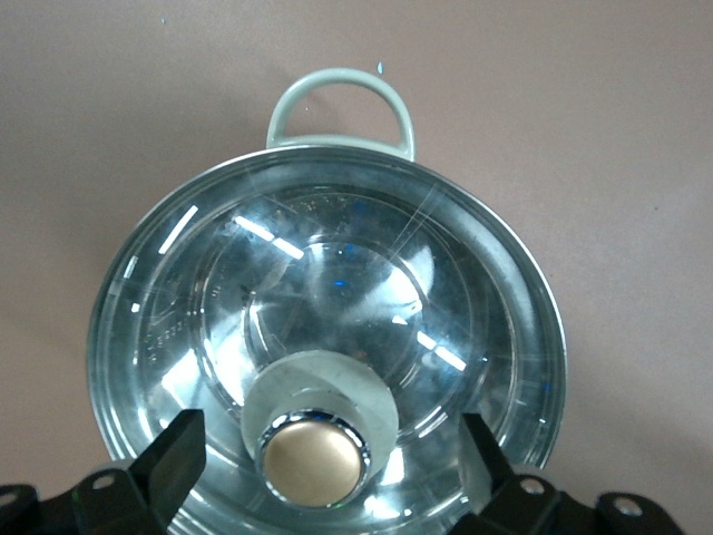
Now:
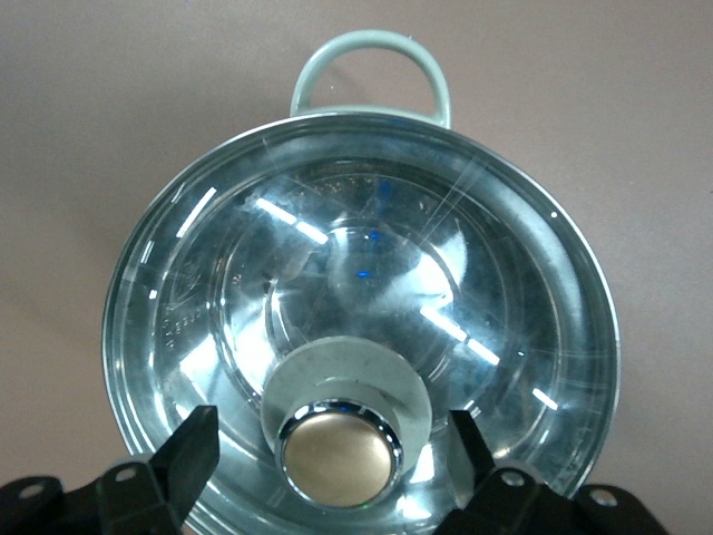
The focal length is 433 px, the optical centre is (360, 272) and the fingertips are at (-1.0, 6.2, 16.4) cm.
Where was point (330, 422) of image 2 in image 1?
[305, 430]
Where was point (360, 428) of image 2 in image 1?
[332, 435]
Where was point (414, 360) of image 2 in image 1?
[387, 368]
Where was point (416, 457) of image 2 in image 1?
[384, 460]
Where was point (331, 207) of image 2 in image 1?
[306, 225]
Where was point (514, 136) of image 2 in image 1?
[477, 156]
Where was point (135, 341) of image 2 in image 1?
[119, 355]
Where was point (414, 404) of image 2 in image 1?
[382, 411]
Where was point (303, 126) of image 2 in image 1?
[280, 156]
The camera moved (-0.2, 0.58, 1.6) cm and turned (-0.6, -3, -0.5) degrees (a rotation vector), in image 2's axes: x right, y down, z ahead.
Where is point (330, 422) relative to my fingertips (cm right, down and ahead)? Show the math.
In image 1: (305, 430)
Lens distortion: small
Without the rotation = (305, 430) rotated by (0.6, 3, 0.5) degrees = (327, 424)
Disparity in x = 327 - 330 = -3 px, too small to triangulate
Depth ~ 14.6 cm
Right of the camera = (x - centre x) * depth / focal length = (330 - 360) * 14.6 / 433 = -1.0 cm
Down from the camera = (y - centre y) * depth / focal length = (422 - 272) * 14.6 / 433 = 5.1 cm
Offset = (right, down, depth) - fingertips = (-1.0, 5.1, 14.6) - (-1.0, 6.2, 16.4) = (0.0, -1.1, -1.8) cm
If I closed now, would that point be between the fingertips? maybe
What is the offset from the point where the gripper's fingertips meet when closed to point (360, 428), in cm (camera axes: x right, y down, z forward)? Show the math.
In image 1: (332, 435)
Lens distortion: small
Without the rotation = (332, 435) rotated by (0.6, 3, 0.5) degrees = (353, 429)
Disparity in x = 353 - 360 = -7 px, too small to triangulate
Depth ~ 14.6 cm
Right of the camera = (x - centre x) * depth / focal length = (360 - 360) * 14.6 / 433 = 0.0 cm
Down from the camera = (y - centre y) * depth / focal length = (428 - 272) * 14.6 / 433 = 5.3 cm
Offset = (right, down, depth) - fingertips = (0.0, 5.3, 14.6) - (-1.0, 6.2, 16.4) = (1.0, -0.9, -1.8) cm
If I closed now, would that point be between the fingertips? maybe
